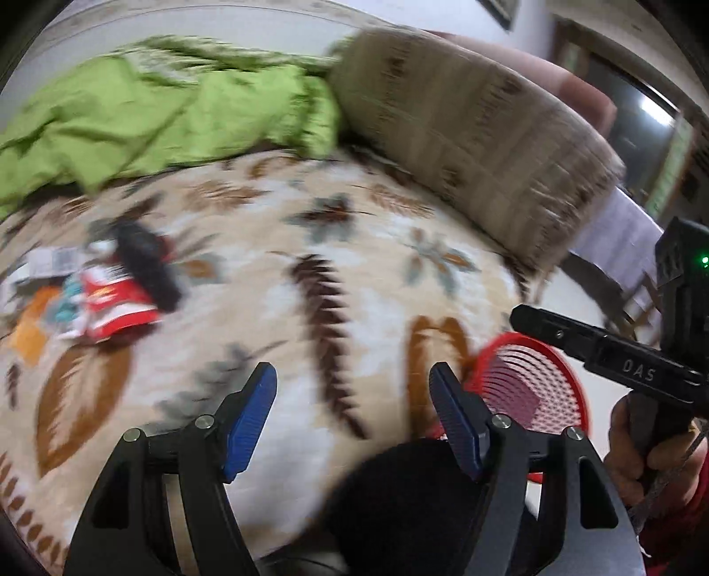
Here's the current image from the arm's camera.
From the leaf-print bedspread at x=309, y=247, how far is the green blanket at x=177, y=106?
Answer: 513 millimetres.
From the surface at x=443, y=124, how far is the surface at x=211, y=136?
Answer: 530 millimetres.
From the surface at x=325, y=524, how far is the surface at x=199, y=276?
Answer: 287 millimetres.
